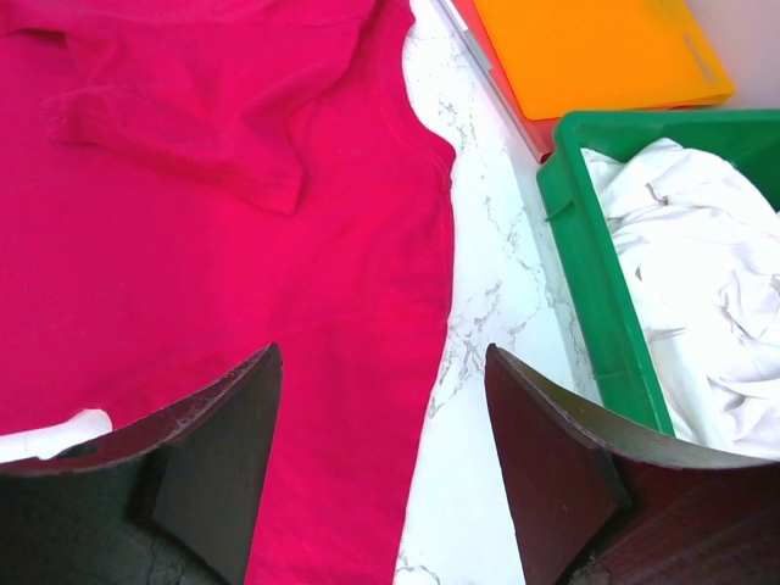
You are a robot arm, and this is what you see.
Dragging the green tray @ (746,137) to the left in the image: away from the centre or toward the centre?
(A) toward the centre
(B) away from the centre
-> (A)
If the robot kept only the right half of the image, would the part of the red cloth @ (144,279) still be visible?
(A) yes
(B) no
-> (B)
